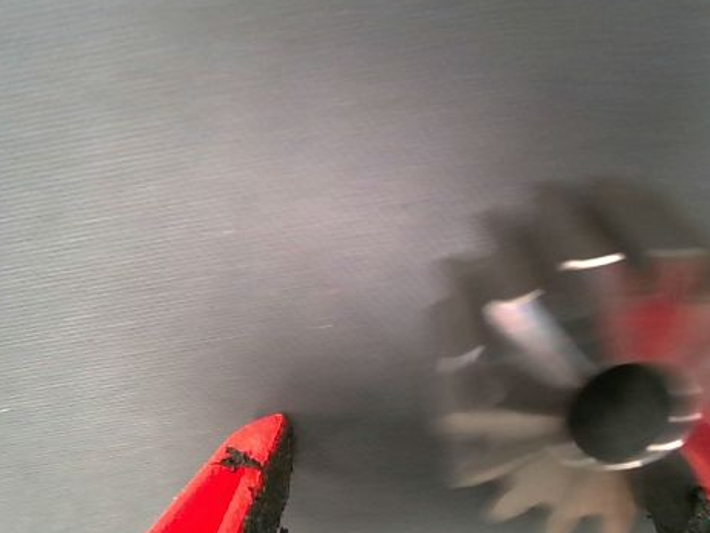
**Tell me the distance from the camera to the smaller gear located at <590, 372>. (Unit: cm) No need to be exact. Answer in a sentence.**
It's about 7 cm away.

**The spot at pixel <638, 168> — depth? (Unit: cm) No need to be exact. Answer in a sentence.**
It's 8 cm away.

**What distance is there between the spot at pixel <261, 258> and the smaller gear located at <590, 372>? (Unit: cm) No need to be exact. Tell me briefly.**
Approximately 5 cm.

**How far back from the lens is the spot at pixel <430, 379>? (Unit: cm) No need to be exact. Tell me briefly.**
Estimated at 9 cm.

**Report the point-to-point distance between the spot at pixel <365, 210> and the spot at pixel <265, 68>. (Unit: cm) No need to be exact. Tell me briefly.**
Best guess: 2 cm.

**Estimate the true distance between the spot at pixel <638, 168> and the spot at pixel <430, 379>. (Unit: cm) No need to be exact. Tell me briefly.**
4 cm

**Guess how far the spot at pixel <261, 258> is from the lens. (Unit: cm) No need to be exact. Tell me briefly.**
9 cm or so.

